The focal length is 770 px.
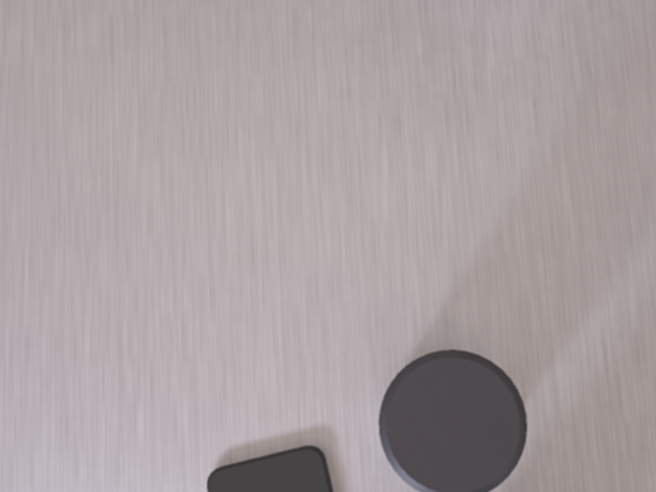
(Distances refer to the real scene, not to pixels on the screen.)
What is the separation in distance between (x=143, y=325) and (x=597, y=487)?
30.9 centimetres

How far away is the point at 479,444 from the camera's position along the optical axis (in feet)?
1.234

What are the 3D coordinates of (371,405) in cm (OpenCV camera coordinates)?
(2.8, 10.2, 49.3)

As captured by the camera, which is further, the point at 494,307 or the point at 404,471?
the point at 494,307

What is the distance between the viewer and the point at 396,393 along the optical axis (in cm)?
38.5

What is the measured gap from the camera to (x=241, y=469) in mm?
489

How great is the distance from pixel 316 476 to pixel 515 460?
15.2cm

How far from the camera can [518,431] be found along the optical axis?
0.375 metres

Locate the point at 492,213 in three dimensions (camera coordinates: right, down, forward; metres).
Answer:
(0.108, -0.021, 0.502)

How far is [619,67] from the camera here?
50.6cm

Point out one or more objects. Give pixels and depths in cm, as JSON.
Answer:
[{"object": "can", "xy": [453, 424], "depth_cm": 37.9}]

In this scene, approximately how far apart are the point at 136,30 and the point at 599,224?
34.2cm

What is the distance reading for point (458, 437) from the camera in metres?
0.378

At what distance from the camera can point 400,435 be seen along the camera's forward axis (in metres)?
0.381

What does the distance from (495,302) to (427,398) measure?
0.430 ft

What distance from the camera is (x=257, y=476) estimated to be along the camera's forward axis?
487 millimetres
